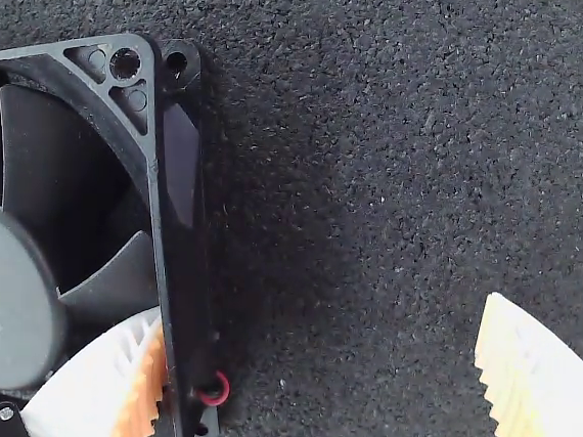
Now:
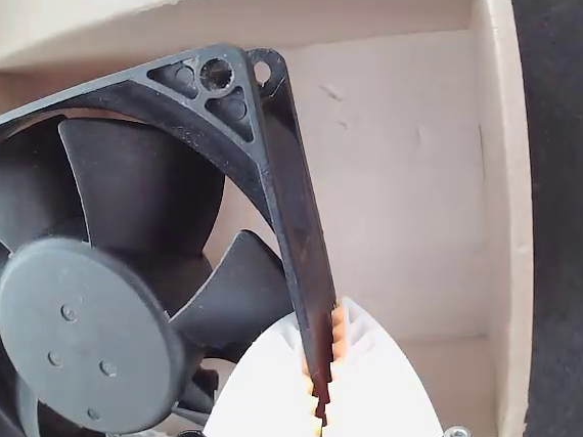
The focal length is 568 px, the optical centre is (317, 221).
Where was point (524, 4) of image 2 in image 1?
out of view
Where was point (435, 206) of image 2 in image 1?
out of view
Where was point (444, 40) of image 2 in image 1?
out of view
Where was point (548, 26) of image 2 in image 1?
out of view
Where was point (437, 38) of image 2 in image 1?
out of view
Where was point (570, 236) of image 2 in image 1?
out of view
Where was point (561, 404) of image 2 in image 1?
out of view
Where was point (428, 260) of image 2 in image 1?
out of view
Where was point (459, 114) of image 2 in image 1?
out of view
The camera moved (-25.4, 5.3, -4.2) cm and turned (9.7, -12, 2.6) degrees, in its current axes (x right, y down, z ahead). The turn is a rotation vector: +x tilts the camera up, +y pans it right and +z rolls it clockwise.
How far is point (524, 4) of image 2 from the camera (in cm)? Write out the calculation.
Same point in image 1: out of view, so can't triangulate
Estimated depth ≈ 19.6 cm
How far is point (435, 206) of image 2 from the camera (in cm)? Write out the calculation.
Same point in image 1: out of view, so can't triangulate
Estimated depth ≈ 21.4 cm
